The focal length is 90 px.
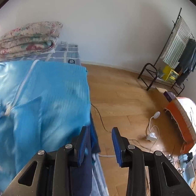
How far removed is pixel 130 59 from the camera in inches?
59.52

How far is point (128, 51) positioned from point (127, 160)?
164.8cm

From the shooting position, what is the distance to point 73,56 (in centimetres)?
77.6

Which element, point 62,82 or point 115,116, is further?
point 115,116

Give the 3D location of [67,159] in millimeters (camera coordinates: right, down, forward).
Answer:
(-24, 49, 59)

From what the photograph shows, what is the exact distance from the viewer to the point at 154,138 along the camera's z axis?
0.693 m

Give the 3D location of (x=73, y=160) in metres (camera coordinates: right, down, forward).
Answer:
(-0.020, 0.051, 0.061)

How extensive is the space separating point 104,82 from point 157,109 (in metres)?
0.832

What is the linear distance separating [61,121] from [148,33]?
5.747ft

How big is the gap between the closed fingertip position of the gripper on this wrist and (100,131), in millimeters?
577

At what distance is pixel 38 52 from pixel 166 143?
162.2cm

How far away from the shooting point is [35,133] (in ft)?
0.356

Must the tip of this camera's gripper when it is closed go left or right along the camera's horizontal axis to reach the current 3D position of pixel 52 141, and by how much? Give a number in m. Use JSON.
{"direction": "left", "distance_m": 0.066}

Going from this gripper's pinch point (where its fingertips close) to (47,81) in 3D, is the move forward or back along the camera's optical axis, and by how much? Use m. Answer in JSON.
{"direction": "forward", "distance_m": 0.051}

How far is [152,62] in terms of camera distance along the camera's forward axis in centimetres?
161.8

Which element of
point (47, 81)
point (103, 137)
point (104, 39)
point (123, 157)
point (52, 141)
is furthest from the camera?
point (104, 39)

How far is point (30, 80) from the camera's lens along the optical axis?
167mm

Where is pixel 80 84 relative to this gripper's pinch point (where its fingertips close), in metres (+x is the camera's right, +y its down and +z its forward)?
(-0.039, -0.077, 0.077)

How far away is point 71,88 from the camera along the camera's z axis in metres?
0.184

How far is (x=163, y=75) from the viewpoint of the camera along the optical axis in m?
1.398

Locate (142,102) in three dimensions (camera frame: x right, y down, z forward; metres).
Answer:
(0.570, 0.051, 1.093)

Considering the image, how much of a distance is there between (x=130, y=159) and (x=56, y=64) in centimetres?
26.3

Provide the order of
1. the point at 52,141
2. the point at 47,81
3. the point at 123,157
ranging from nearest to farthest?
the point at 123,157
the point at 52,141
the point at 47,81

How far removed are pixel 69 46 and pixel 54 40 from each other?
29.3 cm

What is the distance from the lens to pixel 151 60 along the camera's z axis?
156.9 cm

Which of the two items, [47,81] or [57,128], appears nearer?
[57,128]

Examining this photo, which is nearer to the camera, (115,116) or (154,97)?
(115,116)
